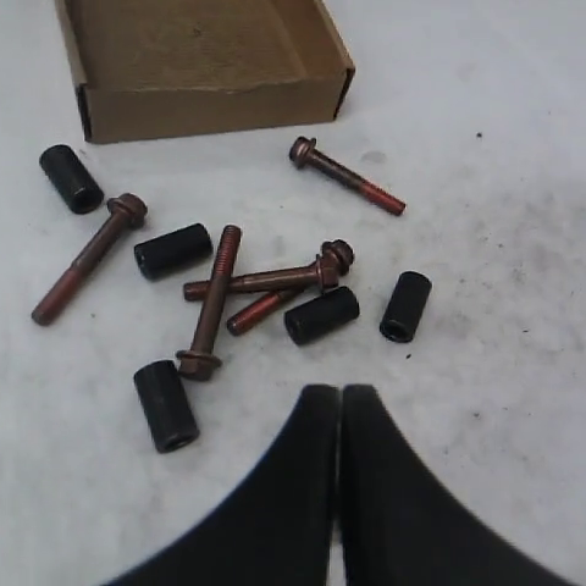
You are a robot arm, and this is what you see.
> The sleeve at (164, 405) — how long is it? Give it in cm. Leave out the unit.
3.6
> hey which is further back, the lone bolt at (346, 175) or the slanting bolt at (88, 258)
lone bolt
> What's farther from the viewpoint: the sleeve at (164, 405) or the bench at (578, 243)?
bench
